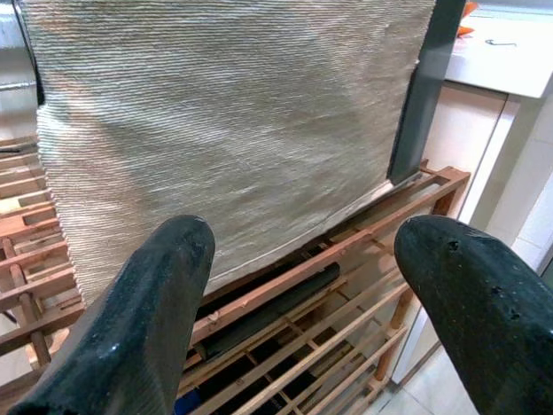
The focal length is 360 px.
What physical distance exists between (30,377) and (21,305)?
0.271 feet

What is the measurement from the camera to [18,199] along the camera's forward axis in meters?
0.415

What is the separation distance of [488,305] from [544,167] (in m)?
0.952

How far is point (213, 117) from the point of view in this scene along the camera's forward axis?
0.710 feet

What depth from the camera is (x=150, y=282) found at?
0.219ft

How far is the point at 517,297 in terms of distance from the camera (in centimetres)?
6.2

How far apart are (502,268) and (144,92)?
0.180m

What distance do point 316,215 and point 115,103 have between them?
0.201 metres

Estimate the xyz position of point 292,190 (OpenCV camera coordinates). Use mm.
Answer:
(12, -14, 290)

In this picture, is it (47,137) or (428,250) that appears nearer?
(428,250)

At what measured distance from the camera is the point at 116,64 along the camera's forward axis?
0.572 ft

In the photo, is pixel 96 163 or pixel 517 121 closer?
pixel 96 163

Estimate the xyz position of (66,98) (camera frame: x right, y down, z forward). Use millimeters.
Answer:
(-105, -54, 175)

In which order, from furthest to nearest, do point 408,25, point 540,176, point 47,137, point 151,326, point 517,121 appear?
point 540,176 → point 517,121 → point 408,25 → point 47,137 → point 151,326

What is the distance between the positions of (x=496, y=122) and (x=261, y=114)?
0.426m

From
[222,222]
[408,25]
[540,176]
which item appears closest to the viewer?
[222,222]

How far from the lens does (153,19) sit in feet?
0.570

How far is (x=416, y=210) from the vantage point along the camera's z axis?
47.8cm

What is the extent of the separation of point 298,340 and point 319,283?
11.0cm

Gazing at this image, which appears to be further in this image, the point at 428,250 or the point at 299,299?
the point at 299,299

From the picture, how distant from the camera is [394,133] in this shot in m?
0.382

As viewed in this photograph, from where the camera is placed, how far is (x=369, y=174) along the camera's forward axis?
0.375 m

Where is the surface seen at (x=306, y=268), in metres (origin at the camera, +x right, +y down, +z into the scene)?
(0.029, 0.060, 0.351)
